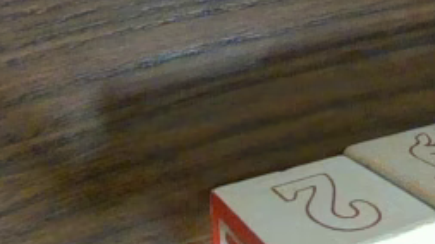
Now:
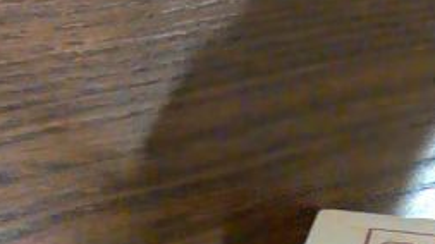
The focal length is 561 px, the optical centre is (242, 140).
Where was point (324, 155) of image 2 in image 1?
[106, 134]
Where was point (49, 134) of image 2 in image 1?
out of view
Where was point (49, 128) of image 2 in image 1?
out of view
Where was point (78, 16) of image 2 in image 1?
out of view
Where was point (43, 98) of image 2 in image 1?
out of view
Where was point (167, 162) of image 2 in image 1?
out of view
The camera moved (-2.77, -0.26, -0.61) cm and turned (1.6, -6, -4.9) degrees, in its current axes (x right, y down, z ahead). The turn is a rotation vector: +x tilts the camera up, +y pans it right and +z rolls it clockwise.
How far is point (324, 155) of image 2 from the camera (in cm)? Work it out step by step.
Same point in image 1: (106, 134)
Lens distortion: small
Without the rotation = (106, 134) rotated by (-1.6, 6, 4.9) degrees = (167, 141)
Disparity in x = 167 − 324 = -157 px
Pixels from centre = 167 − 242 = -75 px
Depth = (focal length × move right − pixels from centre × move ahead) / disparity = (561 × (-2.77) − (-75) × (-0.61)) / (-157) = (-1553.97 − 45.75) / (-157) = -1599.72 / (-157) = 10.2 cm
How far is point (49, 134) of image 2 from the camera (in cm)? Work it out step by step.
Same point in image 1: out of view, so can't triangulate
Depth by eye ≈ 8.4 cm
